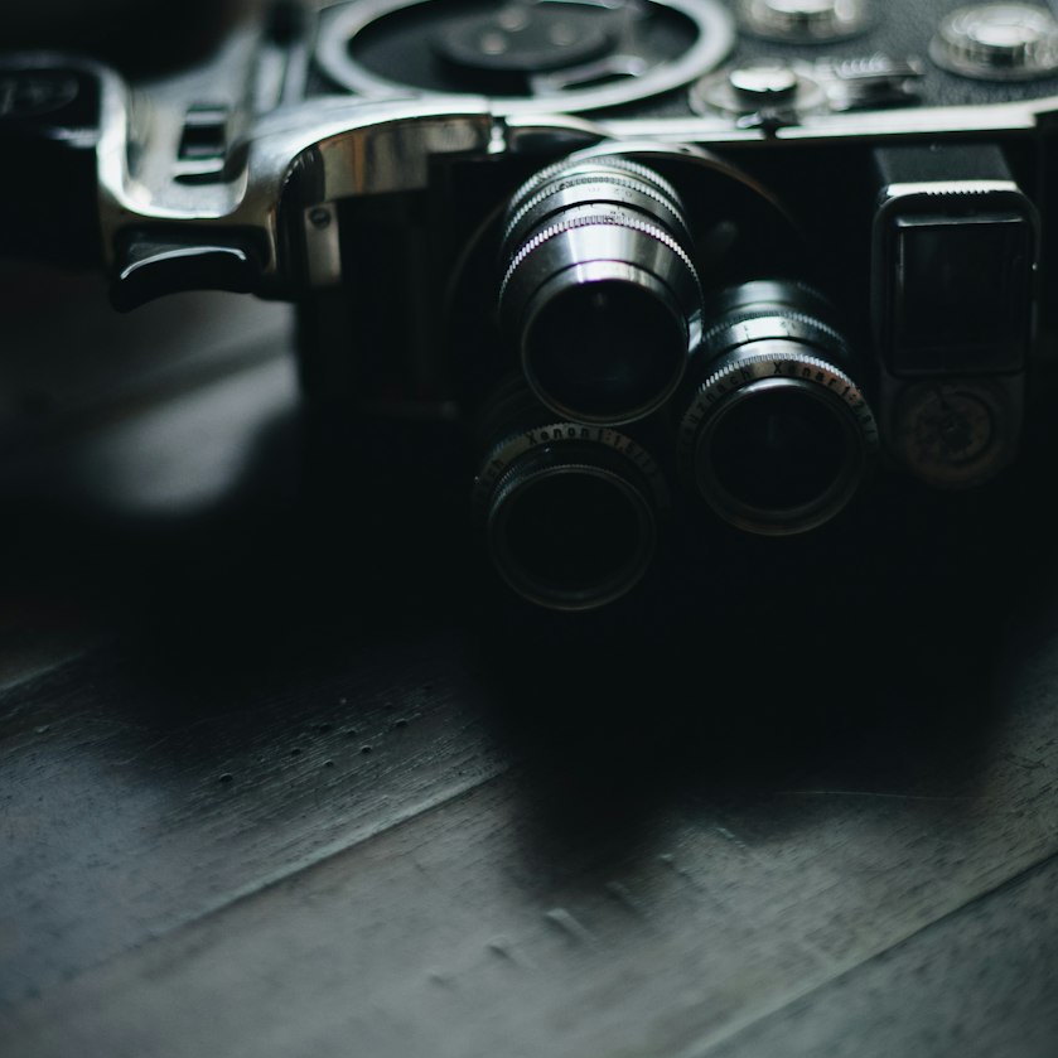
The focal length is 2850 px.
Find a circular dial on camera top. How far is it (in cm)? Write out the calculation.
Pixel: (529, 40)
Edges: (317, 47), (730, 38)
Span in the image = √((730 - 317)² + (47 - 38)²) = 413 px
Actual span ≈ 6.1 cm
Distance from the camera = focal length · actual span / span in the image = 2850 · 6.1 / 413 = 42.1 cm
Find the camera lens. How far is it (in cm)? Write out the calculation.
Pixel: (599, 286)
Edges: (589, 158), (608, 420)
Span in the image = √((608 - 589)² + (420 - 158)²) = 263 px
Actual span ≈ 3.4 cm
Distance from the camera = focal length · actual span / span in the image = 2850 · 3.4 / 263 = 36.8 cm
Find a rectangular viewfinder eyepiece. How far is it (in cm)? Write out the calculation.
Pixel: (952, 266)
Edges: (946, 153), (957, 372)
Span in the image = √((957 - 946)² + (372 - 153)²) = 219 px
Actual span ≈ 2.9 cm
Distance from the camera = focal length · actual span / span in the image = 2850 · 2.9 / 219 = 37.7 cm
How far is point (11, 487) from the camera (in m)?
0.43
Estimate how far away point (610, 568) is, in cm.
38.4
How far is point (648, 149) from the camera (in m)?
0.39
